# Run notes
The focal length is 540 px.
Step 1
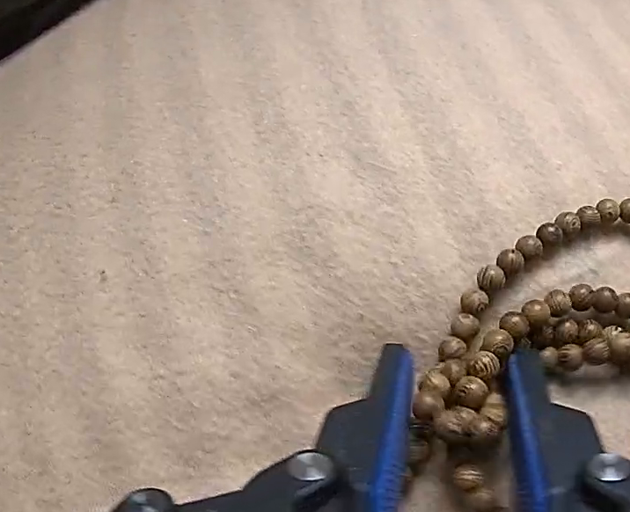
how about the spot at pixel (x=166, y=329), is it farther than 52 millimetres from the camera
Yes.
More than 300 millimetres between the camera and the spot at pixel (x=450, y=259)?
No.
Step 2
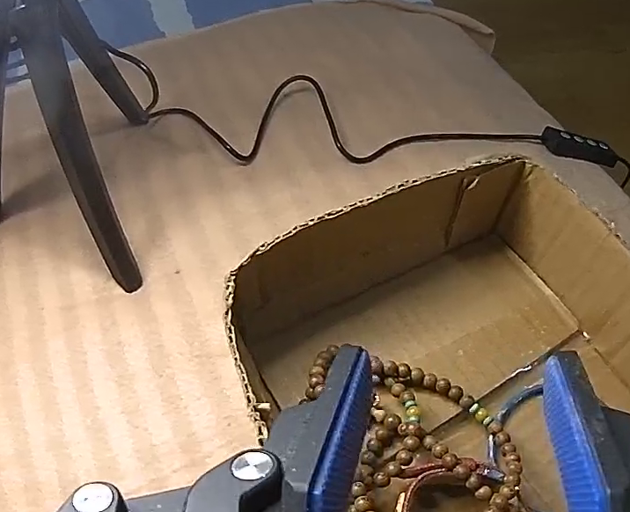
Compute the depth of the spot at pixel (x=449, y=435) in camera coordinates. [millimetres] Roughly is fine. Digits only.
231
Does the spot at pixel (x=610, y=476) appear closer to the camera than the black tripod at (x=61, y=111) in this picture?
Yes.
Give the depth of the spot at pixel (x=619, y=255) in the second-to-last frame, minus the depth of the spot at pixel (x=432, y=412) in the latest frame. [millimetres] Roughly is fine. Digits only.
-109
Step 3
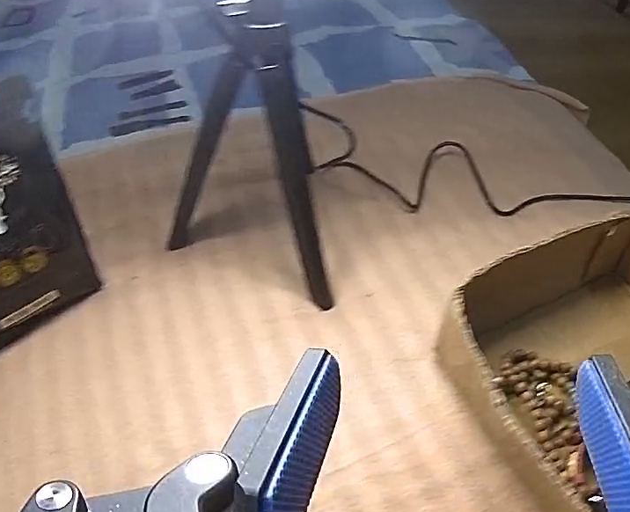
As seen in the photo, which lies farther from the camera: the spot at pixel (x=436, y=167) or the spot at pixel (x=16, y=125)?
spot at pixel (x=436, y=167)
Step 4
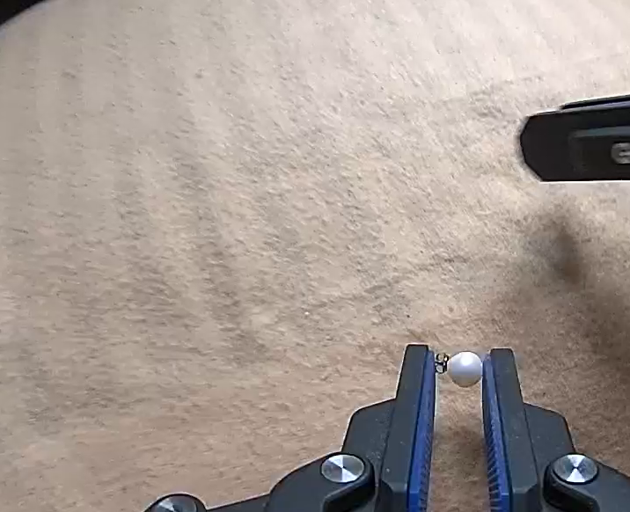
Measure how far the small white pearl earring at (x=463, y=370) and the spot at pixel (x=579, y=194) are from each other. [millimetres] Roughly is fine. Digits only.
75
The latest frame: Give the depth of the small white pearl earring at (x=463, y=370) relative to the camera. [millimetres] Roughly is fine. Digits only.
130
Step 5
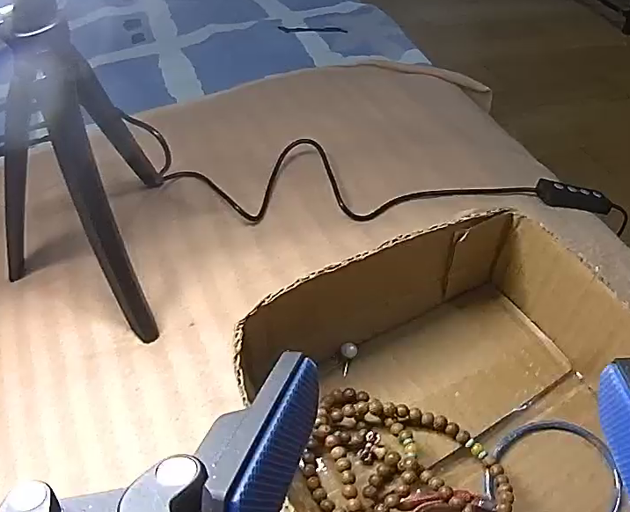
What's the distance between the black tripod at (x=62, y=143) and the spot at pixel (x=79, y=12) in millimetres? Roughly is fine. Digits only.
547
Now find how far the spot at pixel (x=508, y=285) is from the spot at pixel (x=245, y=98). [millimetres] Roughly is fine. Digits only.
290
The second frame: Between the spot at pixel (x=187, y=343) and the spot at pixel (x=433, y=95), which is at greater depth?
spot at pixel (x=433, y=95)
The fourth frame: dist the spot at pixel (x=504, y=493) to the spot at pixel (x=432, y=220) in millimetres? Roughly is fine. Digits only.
97
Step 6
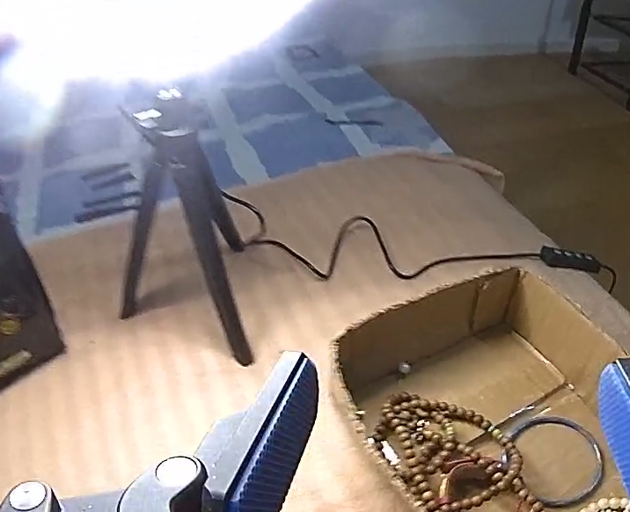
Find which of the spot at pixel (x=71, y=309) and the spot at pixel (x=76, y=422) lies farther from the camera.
spot at pixel (x=71, y=309)
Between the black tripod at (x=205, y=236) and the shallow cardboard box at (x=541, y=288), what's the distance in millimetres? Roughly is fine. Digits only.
248
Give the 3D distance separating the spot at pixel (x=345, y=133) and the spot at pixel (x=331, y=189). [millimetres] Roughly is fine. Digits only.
156
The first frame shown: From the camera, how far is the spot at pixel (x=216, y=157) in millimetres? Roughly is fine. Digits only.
146
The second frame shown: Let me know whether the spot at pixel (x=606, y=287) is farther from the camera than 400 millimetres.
No.
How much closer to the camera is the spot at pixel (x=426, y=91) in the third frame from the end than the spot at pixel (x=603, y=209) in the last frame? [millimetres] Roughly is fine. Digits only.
938
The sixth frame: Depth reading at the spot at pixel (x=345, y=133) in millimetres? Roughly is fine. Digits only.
716
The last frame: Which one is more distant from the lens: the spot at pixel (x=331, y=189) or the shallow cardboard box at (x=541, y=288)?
spot at pixel (x=331, y=189)
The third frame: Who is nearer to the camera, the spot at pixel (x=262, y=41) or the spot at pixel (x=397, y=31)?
spot at pixel (x=262, y=41)
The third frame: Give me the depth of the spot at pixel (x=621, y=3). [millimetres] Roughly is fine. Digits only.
1552
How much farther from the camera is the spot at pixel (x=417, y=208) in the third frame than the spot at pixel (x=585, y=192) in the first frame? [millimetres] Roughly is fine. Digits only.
276
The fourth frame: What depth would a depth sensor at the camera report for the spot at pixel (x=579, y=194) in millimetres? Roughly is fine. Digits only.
160
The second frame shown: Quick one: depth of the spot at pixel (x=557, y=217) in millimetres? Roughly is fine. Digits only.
252
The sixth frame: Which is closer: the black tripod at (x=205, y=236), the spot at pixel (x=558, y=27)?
black tripod at (x=205, y=236)
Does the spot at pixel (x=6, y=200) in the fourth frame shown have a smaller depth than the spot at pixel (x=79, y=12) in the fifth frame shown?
Yes.
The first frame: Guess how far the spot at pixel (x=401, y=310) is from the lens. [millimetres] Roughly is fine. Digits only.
126
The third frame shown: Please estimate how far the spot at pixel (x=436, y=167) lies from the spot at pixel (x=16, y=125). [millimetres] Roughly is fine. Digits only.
327
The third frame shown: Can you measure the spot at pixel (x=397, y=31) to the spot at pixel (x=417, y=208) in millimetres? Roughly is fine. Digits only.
347
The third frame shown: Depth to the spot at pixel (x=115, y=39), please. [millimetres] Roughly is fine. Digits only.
641
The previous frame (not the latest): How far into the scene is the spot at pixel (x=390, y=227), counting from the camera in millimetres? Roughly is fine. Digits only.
363
